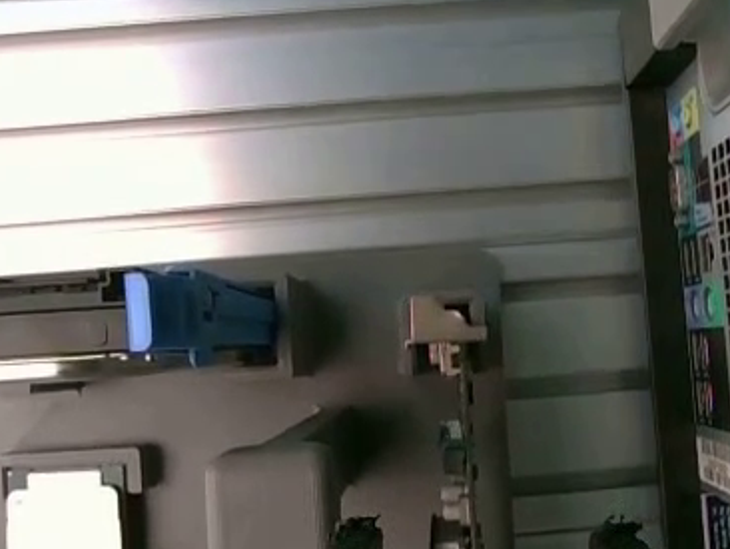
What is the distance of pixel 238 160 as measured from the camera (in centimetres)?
33.5

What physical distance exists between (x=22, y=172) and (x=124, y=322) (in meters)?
0.20

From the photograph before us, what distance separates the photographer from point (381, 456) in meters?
0.31

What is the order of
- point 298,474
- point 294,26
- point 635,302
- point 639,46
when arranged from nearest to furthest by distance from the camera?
1. point 298,474
2. point 639,46
3. point 635,302
4. point 294,26

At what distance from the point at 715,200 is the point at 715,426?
82mm

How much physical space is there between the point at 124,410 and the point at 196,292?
0.16m

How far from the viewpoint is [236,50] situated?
0.34 m

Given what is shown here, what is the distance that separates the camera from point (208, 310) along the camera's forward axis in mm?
196

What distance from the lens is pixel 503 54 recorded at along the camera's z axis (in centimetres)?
32.8

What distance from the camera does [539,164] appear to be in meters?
0.32

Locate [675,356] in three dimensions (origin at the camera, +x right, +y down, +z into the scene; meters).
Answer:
(0.121, 0.032, 0.294)

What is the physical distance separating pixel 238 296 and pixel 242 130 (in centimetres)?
12.5

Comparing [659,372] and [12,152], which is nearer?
[659,372]

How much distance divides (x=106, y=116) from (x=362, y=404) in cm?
16.0

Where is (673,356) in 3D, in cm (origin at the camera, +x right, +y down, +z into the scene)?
(12.0, 3.2, 29.5)

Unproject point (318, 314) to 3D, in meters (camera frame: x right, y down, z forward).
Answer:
(-0.018, 0.017, 0.322)

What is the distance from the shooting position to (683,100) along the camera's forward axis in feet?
0.93

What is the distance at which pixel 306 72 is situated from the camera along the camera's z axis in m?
0.34

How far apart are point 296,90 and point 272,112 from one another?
0.01 metres

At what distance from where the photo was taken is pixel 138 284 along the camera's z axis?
0.538 feet

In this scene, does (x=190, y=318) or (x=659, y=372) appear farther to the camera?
(x=659, y=372)

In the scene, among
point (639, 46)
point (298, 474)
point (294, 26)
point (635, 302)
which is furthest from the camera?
point (294, 26)

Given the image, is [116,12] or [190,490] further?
[116,12]
